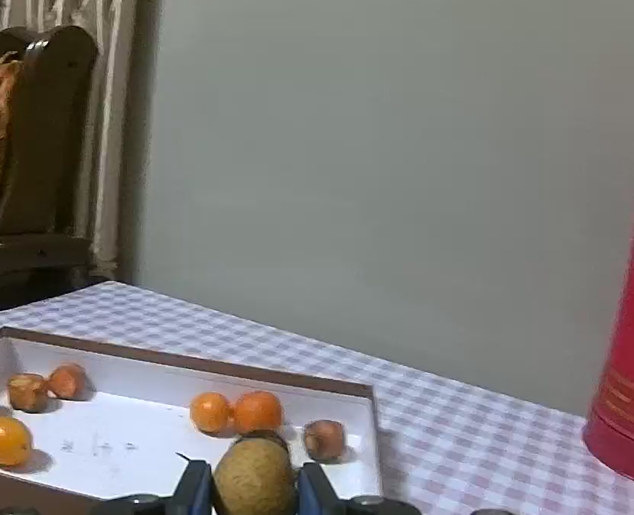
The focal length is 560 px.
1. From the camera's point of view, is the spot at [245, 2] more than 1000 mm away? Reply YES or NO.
NO.
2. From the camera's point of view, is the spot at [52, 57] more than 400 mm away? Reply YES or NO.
YES.
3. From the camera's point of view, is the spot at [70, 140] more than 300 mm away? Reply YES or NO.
YES.
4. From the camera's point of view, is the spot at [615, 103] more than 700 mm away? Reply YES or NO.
NO.
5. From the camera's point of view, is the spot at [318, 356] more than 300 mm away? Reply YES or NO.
YES.
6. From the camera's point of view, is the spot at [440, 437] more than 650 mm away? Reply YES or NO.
NO.
